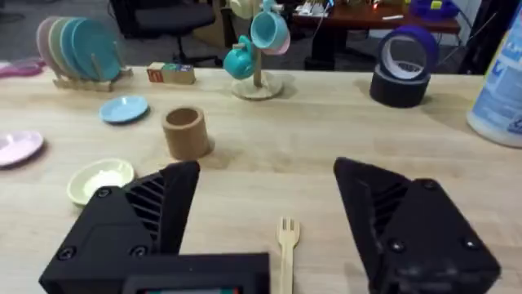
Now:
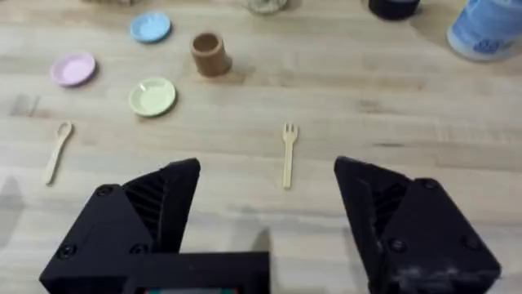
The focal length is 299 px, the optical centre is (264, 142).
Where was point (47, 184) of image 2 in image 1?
out of view
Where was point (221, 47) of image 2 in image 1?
[201, 122]
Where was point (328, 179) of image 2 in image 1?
out of view
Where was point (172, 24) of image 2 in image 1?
[150, 107]
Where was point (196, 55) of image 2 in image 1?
[167, 130]
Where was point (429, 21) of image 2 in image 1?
[442, 108]
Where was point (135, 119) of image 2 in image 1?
[70, 209]
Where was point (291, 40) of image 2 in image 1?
[287, 124]
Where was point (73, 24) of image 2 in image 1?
[38, 106]
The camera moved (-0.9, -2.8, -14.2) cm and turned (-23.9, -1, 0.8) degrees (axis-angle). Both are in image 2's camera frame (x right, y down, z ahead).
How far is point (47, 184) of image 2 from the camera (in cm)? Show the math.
Same point in image 1: out of view, so can't triangulate
Depth by eye: about 45.8 cm
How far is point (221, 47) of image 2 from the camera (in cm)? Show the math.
Same point in image 1: (201, 122)
Lens distortion: small
With the camera's turn undone = (201, 122) rotated by (23.9, 1, -0.8) degrees = (198, -14)
Shift in y = -14 - 47 = -61 px
Pixels from centre = -14 - 142 = -156 px
Depth = (focal length * move down - pixels from centre * move ahead) / shift = (299 * (-2.8) - (-156) * (-14.2)) / (-61) = (-837.2 - 2215.2) / (-61) = -3052.4 / (-61) = 50.0 cm
